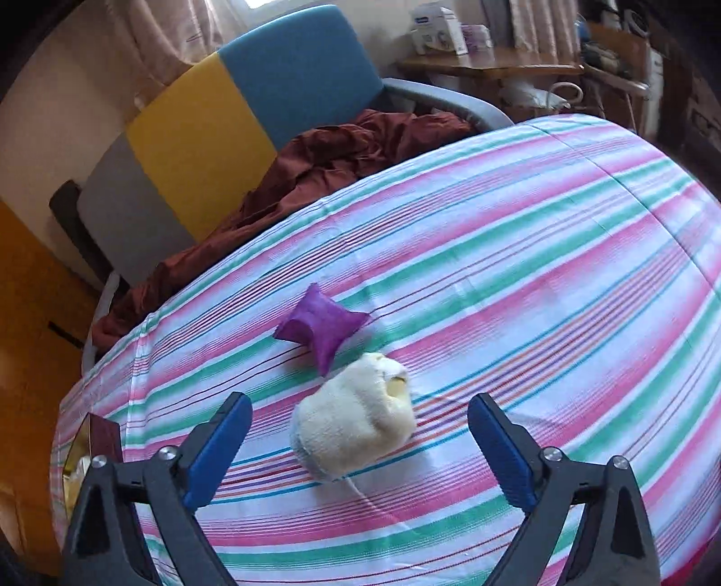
Question: I need to know which of the point at column 293, row 469 and the point at column 234, row 113 is farther from the camera.
Answer: The point at column 234, row 113 sits farther back.

Question: From where this photo was taken, how far away is the point at column 210, row 251 (cm)?
Answer: 34.6 centimeters.

Question: Please identify which of the point at column 413, row 281 and the point at column 560, row 382 is nearest the camera.
Answer: It looks like the point at column 560, row 382 is nearer.

Question: Does the point at column 224, row 200 fall at a range of less than 40 centimeters from the camera?
Answer: No

Question: Can you tell how far the point at column 521, row 119 is from the camera (cm)?
Answer: Roughly 56.5 centimeters from the viewpoint.

Question: how far between the point at column 210, row 251 and the point at column 413, row 281
I need it in cm.
Answer: Just about 29.2 centimeters.

Question: What is the true 3D distance from the point at column 224, row 200 to the point at column 521, row 119 (cm)?
Answer: Just about 93.6 centimeters.

